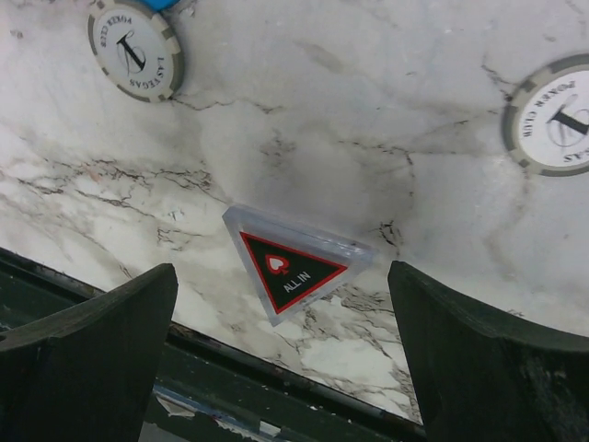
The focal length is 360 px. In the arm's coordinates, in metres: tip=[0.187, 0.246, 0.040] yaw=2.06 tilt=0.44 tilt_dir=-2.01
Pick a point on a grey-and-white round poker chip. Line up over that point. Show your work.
Grey-and-white round poker chip: pixel (135, 48)
Where the gripper would land: (296, 242)
Gap right in the picture ~ -0.064 m
Gap up in the picture ~ 0.082 m
Picture right, in the arm's axes = (cos(yaw), sin(yaw)) = (cos(2.06), sin(2.06)) = (-0.470, 0.883)
Picture up, in the arm's axes = (-sin(yaw), cos(yaw)) = (-0.883, -0.470)
Move = gap right * picture right + gap up * picture up = -0.064 * (-0.470, 0.883) + 0.082 * (-0.883, -0.470) = (-0.042, -0.095) m
New position = tip + move = (0.187, 0.246) + (-0.042, -0.095) = (0.145, 0.151) m
Length of the move = sqrt((-0.042)**2 + (-0.095)**2) = 0.104 m
Lined up before moving (within 0.02 m)? 0.104 >= 0.02, so no
